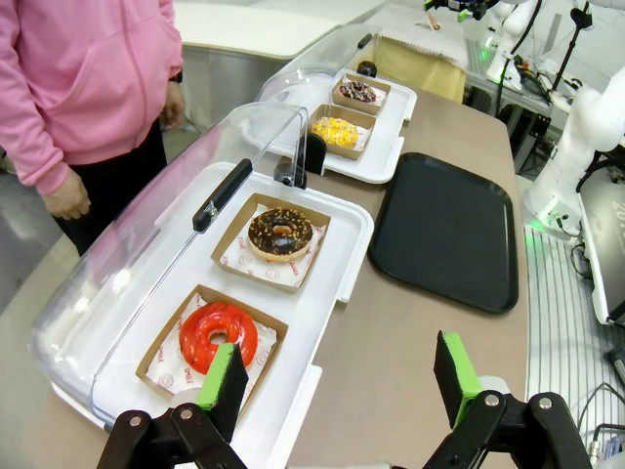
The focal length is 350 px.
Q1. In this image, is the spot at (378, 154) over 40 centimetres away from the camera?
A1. yes

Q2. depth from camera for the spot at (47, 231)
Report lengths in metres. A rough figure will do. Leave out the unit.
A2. 1.43

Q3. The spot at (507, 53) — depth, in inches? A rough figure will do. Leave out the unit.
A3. 55

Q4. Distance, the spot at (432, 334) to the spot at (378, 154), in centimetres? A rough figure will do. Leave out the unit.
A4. 40

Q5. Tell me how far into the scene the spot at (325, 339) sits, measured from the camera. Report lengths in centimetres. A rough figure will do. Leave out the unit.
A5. 44

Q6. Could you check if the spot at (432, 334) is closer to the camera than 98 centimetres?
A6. yes

